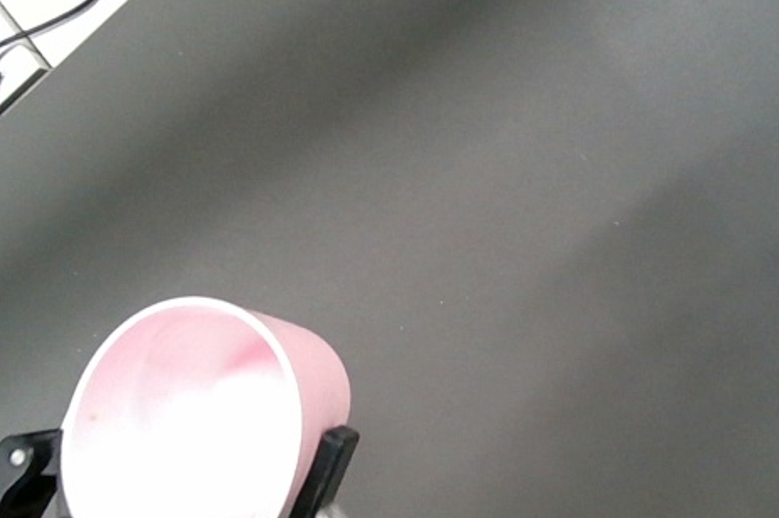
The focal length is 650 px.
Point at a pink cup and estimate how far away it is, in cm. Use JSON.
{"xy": [199, 414], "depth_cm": 23.5}
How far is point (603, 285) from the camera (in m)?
0.565
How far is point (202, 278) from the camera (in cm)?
59.6
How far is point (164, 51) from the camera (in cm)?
56.5
